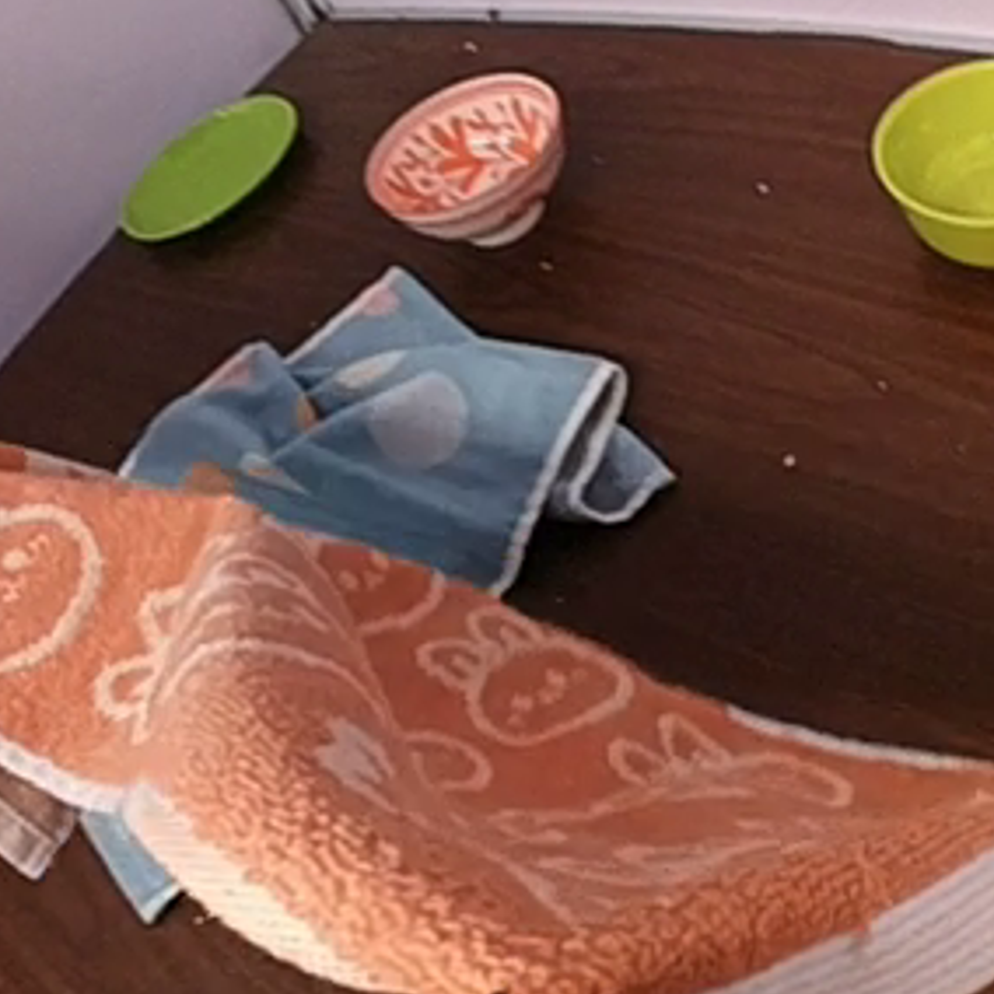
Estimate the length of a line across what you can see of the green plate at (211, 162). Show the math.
Real size ≈ 15.5 cm
Opposite edges: (127, 237), (293, 103)
Apparent size = sqrt((293 - 127)^2 + (237 - 103)^2) = 213 px
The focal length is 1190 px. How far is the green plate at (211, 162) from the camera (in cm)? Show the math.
Depth = focal length * real size / apparent size = 1190 * 15.5 / 213 = 86.6 cm
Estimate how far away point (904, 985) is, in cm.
9.6
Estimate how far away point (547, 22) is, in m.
0.80
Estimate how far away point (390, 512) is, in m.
0.53
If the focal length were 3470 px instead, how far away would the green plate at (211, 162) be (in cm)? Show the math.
Depth = focal length * real size / apparent size = 3470 * 15.5 / 213 = 252.5 cm
